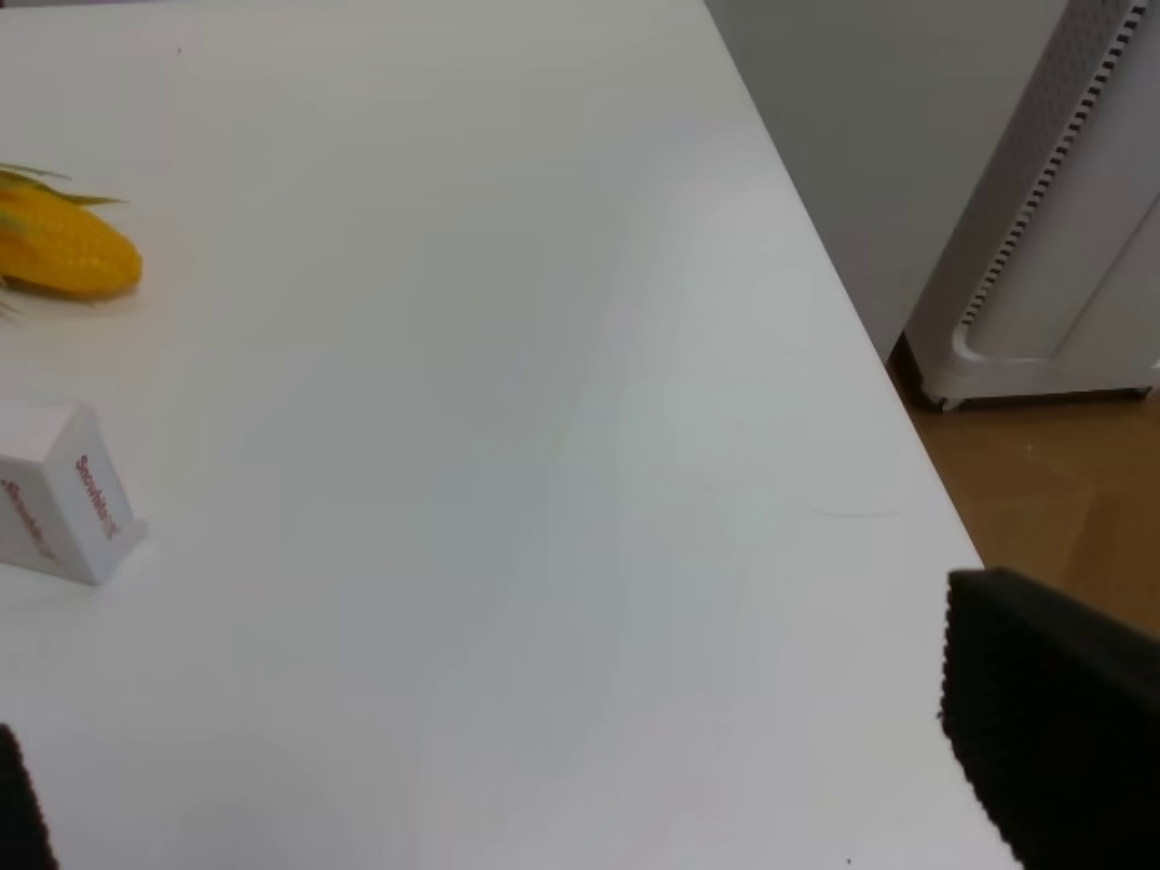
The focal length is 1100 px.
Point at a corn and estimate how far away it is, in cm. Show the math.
Location: (58, 245)
Edges: (52, 289), (79, 204)
Apparent size = √((79 − 52)² + (289 − 204)²) = 89 px
Physical size ≈ 3.4 cm
Depth = focal length × physical size ÷ apparent size = 1100 × 3.4 ÷ 89 = 42.0 cm
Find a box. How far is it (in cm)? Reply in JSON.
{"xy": [69, 526], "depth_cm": 33.4}
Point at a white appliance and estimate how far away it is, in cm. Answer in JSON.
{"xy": [1041, 298], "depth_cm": 124.9}
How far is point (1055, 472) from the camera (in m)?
1.40
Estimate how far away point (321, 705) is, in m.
0.34
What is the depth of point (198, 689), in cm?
33.6
